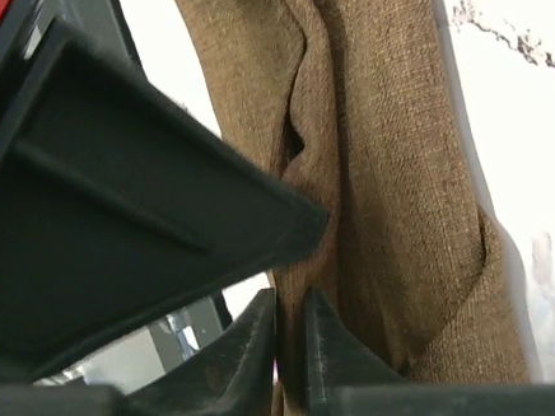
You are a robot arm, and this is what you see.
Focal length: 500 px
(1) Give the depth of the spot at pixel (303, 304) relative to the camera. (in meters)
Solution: roughly 0.136 meters
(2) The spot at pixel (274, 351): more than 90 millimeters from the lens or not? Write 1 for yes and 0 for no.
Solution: 1
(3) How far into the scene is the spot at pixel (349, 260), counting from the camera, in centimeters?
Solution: roughly 14.9 centimeters
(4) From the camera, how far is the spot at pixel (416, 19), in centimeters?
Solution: roughly 11.8 centimeters
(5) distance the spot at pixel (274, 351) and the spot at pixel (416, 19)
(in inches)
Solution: roughly 3.6 inches
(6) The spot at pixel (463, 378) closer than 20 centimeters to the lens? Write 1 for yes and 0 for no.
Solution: 1
